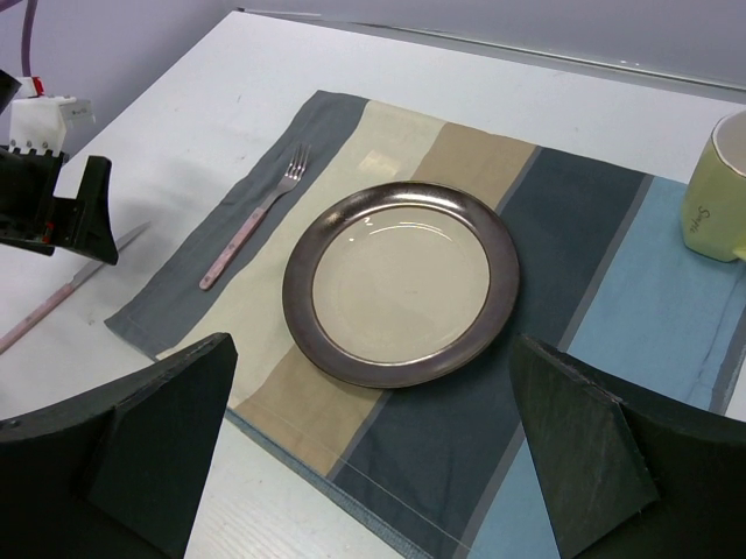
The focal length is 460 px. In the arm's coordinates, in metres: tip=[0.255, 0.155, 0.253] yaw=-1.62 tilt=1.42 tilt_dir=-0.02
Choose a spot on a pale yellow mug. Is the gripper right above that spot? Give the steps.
Pale yellow mug: at (713, 210)
Where the gripper would land: (440, 472)
Gap right in the image ≈ 0.231 m
Gap up in the image ≈ 0.174 m
Image right, in the arm's axes = (cos(yaw), sin(yaw)) = (cos(-1.62), sin(-1.62)) = (-0.049, -0.999)
Image up, in the arm's axes = (-sin(yaw), cos(yaw)) = (0.999, -0.049)
Move = gap right · image right + gap up · image up = 0.231 · (-0.049, -0.999) + 0.174 · (0.999, -0.049) = (0.163, -0.239) m
New position = tip + move = (0.255, 0.155) + (0.163, -0.239) = (0.418, -0.084) m
Length of the move = √(0.163² + (-0.239)²) = 0.289 m
Lined up (within 0.02 m)? 0.289 ≥ 0.02, so no
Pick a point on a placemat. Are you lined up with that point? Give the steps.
Placemat: at (428, 465)
Where the gripper would land: (440, 472)
Gap right in the image ≈ -0.009 m
Gap up in the image ≈ 0.007 m
Image right, in the arm's axes = (cos(yaw), sin(yaw)) = (cos(-1.62), sin(-1.62)) = (-0.049, -0.999)
Image up, in the arm's axes = (-sin(yaw), cos(yaw)) = (0.999, -0.049)
Move = gap right · image right + gap up · image up = -0.009 · (-0.049, -0.999) + 0.007 · (0.999, -0.049) = (0.007, 0.009) m
New position = tip + move = (0.255, 0.155) + (0.007, 0.009) = (0.262, 0.164) m
Length of the move = √(0.007² + 0.009²) = 0.011 m
Lined up (within 0.02 m)? 0.011 < 0.02, so yes
